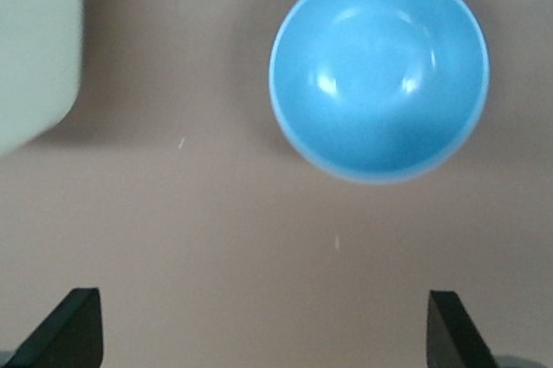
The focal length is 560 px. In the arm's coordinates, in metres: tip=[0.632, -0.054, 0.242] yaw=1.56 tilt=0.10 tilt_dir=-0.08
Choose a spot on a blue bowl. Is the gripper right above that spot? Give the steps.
Blue bowl: pixel (377, 64)
Where the gripper would land: (286, 136)
Error right in the image ≈ 0.063 m
Error up in the image ≈ 0.054 m
Image right, in the arm's axes = (cos(yaw), sin(yaw)) = (cos(1.56), sin(1.56)) = (0.011, 1.000)
Image up, in the arm's axes = (-sin(yaw), cos(yaw)) = (-1.000, 0.011)
Move = error right × image right + error up × image up = 0.063 × (0.011, 1.000) + 0.054 × (-1.000, 0.011) = (-0.053, 0.064) m
New position = tip + move = (0.632, -0.054) + (-0.053, 0.064) = (0.579, 0.010) m
Length of the move = √((-0.053)² + 0.064²) = 0.083 m
Lined up (within 0.02 m)? 0.083 ≥ 0.02, so no
